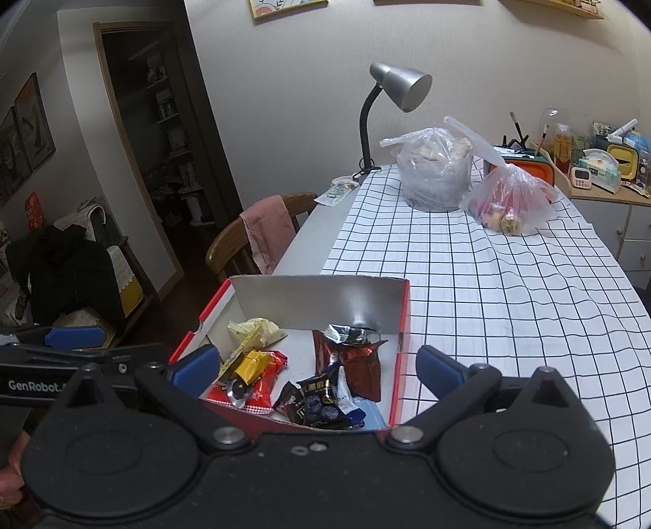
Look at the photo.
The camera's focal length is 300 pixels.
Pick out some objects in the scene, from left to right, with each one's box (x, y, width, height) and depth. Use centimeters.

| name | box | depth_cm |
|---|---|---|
| red white cardboard box | [170, 275, 240, 151] | 46.5 |
| wooden chair | [205, 193, 112, 89] | 83.7 |
| red snack packet | [205, 351, 82, 64] | 36.8 |
| yellow snack packet | [215, 322, 49, 62] | 42.8 |
| yellow snack packet | [234, 350, 39, 36] | 38.6 |
| pink towel | [240, 195, 56, 79] | 92.5 |
| black snack packet | [273, 382, 32, 43] | 34.5 |
| black snack packet | [298, 363, 51, 66] | 29.6 |
| brown snack packet | [312, 330, 33, 45] | 37.7 |
| red snack packet | [313, 330, 74, 72] | 35.8 |
| black snack packet | [323, 324, 58, 23] | 34.9 |
| brown snack packet | [340, 341, 47, 61] | 35.8 |
| silver desk lamp | [354, 62, 79, 119] | 65.3 |
| clear plastic bag | [380, 128, 92, 84] | 67.6 |
| clear plastic bag | [444, 117, 113, 119] | 55.9 |

